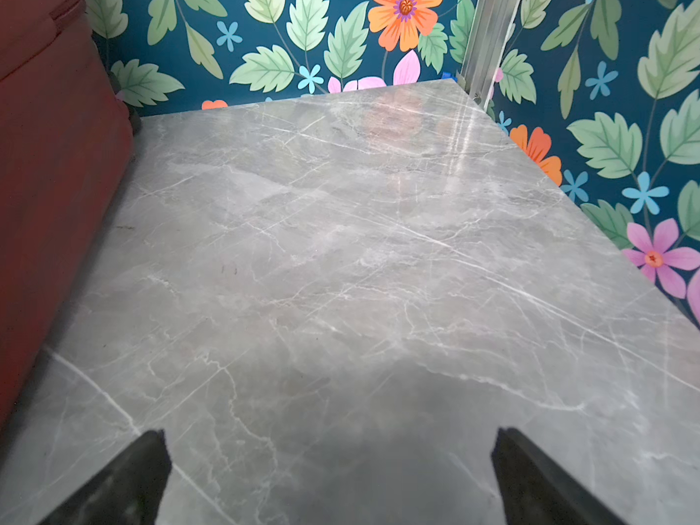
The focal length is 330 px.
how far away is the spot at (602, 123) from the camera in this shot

312 millimetres, roughly.

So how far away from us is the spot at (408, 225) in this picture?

Roughly 262 millimetres from the viewpoint.

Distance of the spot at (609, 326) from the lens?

211 millimetres, roughly.

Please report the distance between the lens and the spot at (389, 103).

Somewhere near 385 millimetres.

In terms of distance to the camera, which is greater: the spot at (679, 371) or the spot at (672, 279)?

I think the spot at (672, 279).

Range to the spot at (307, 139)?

Around 337 millimetres.

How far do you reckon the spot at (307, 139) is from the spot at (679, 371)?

Just about 316 millimetres.

